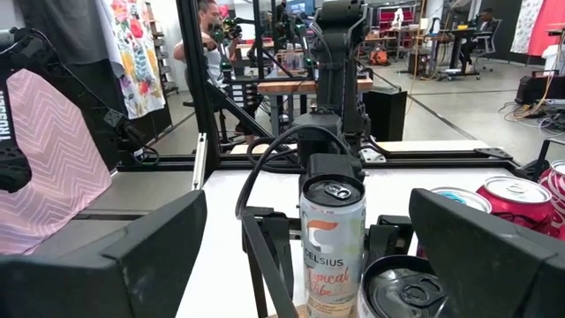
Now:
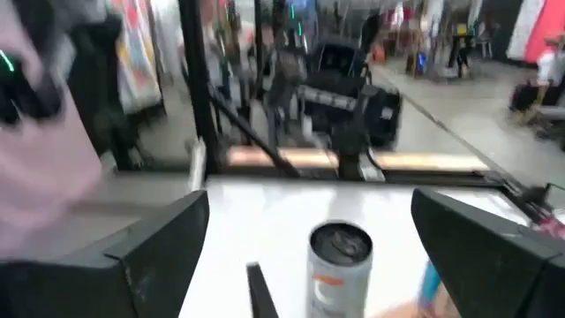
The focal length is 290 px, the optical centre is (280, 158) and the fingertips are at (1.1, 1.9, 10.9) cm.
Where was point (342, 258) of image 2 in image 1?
[335, 202]
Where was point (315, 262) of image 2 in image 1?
[309, 209]
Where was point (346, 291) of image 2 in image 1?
[341, 234]
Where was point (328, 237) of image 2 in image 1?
[321, 186]
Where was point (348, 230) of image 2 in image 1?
[341, 180]
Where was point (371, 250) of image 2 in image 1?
[363, 194]
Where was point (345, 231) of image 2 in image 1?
[338, 181]
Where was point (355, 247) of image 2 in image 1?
[348, 192]
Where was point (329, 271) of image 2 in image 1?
[323, 215]
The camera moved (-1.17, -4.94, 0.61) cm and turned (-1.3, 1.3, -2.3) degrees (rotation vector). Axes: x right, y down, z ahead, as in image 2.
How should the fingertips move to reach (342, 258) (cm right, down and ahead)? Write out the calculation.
In image 1: (335, 202)
Lens distortion: small
Without the rotation = (335, 202) rotated by (1.3, -1.3, 2.3) degrees = (326, 197)
Shift in y = 197 - 258 = -61 px
Pixels from centre = 197 - 158 = 39 px
Depth = (focal length * move down - pixels from centre * move ahead) / shift = (290 * (-4.94) - 39 * 0.61) / (-61) = (-1432.6 - 23.79) / (-61) = -1456.39 / (-61) = 23.9 cm
Right of the camera = (x - centre x) * depth / focal length = (342 - 280) * 23.9 / 290 = 5.1 cm
Down from the camera = (y - centre y) * depth / focal length = (258 - 158) * 23.9 / 290 = 8.2 cm
Offset = (right, down, depth) - fingertips = (5.1, 8.2, 23.9) - (1.1, 1.9, 10.9) = (4.0, 6.3, 13.0) cm
If I closed now, would that point be between the fingertips? no
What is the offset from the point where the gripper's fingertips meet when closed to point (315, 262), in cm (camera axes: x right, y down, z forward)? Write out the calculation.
In image 1: (309, 209)
Lens distortion: small
Without the rotation = (309, 209) rotated by (1.3, -1.3, 2.3) degrees = (300, 203)
Shift in y = 203 - 262 = -59 px
Pixels from centre = 203 - 158 = 45 px
Depth = (focal length * move down - pixels from centre * move ahead) / shift = (290 * (-4.94) - 45 * 0.61) / (-59) = (-1432.6 - 27.45) / (-59) = -1460.05 / (-59) = 24.7 cm
Right of the camera = (x - centre x) * depth / focal length = (315 - 280) * 24.7 / 290 = 3.0 cm
Down from the camera = (y - centre y) * depth / focal length = (262 - 158) * 24.7 / 290 = 8.9 cm
Offset = (right, down, depth) - fingertips = (3.0, 8.9, 24.7) - (1.1, 1.9, 10.9) = (1.9, 7.0, 13.8) cm
If I closed now, would that point be between the fingertips? no
